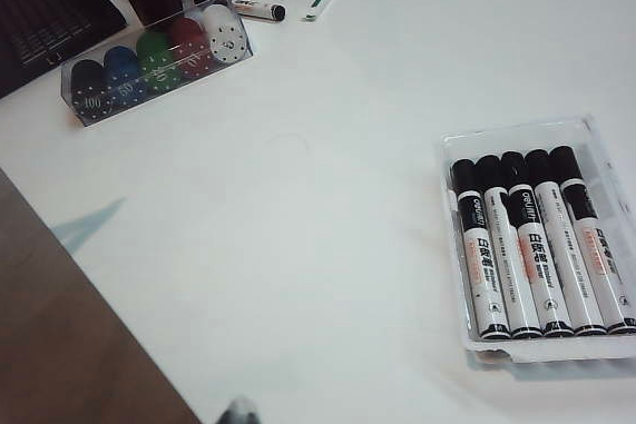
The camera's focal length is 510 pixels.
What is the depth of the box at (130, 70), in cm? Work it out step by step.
Physical span ~ 20.2 cm
Edges: (64, 98), (242, 24)
Span in pixels = sqrt((242 - 64)**2 + (98 - 24)**2) = 193 px
Distance from the camera = focal length * physical span / span in pixels = 510 * 20.2 / 193 = 53.4 cm
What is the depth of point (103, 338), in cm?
134.5
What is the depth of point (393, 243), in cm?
35.2
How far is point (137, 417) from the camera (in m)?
1.18
